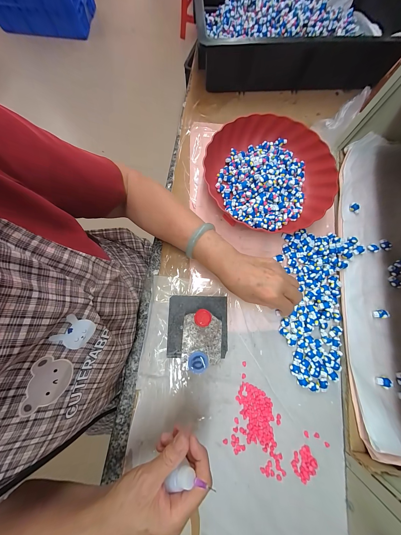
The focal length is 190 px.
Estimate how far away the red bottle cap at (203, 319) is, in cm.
29.0
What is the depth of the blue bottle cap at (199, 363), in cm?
27.6
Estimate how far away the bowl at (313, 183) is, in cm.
35.7
